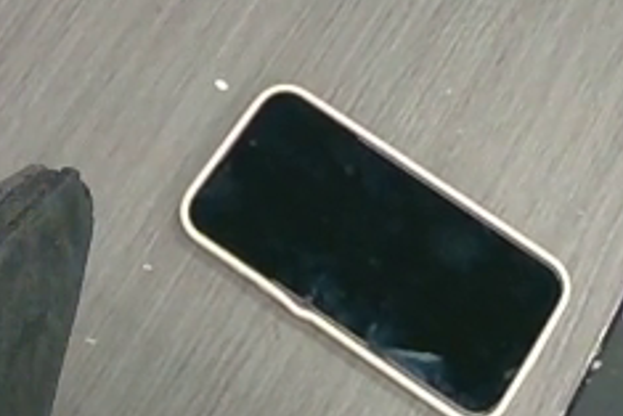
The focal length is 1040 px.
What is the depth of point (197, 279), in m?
0.41
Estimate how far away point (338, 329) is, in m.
0.40
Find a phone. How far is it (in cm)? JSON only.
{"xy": [345, 231], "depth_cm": 41.5}
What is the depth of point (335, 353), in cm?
40.9
